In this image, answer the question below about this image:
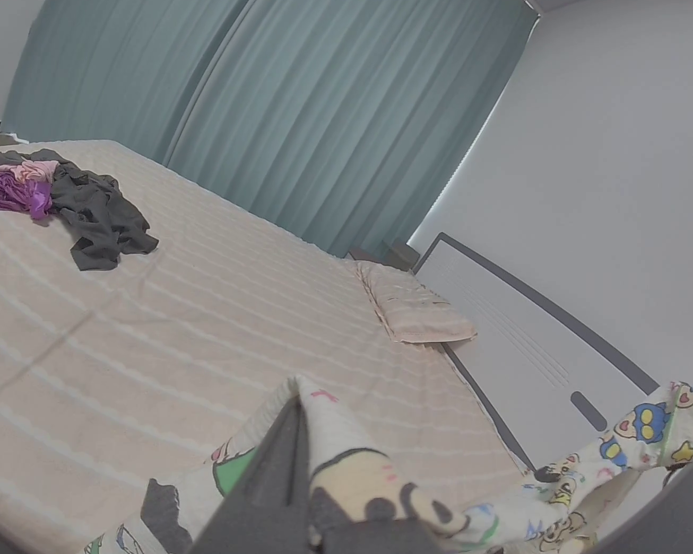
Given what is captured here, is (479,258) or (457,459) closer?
(457,459)

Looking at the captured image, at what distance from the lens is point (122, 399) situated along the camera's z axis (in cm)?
28.8

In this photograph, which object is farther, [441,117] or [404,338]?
[441,117]

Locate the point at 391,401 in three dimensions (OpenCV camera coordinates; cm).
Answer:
(11.7, 31.5, 67.1)

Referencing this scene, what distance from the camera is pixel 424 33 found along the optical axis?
137.5 centimetres

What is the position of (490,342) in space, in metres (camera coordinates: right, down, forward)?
(0.588, 0.270, 1.066)

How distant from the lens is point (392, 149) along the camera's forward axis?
170.6cm

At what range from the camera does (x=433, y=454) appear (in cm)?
57.5

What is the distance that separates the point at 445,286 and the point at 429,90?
4.175 feet

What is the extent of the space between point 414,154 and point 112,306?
1844mm

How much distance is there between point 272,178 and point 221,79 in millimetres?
702

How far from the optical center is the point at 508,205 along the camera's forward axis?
1298 millimetres

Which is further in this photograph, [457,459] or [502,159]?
[502,159]

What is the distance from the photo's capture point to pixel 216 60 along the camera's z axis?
1.205 m

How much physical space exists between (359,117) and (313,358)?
1.510 m

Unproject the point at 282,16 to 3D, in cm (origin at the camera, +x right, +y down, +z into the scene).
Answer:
(-34.0, -154.4, 118.6)

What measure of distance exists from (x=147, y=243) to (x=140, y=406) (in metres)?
0.429

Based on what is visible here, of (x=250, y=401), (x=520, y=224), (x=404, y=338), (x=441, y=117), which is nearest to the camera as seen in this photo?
(x=250, y=401)

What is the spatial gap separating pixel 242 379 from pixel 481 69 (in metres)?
2.273

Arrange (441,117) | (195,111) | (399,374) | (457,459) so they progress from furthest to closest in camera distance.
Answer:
(441,117) → (195,111) → (399,374) → (457,459)

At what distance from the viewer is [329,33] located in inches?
50.75

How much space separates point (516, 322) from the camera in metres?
1.006

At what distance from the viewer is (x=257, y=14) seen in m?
1.145
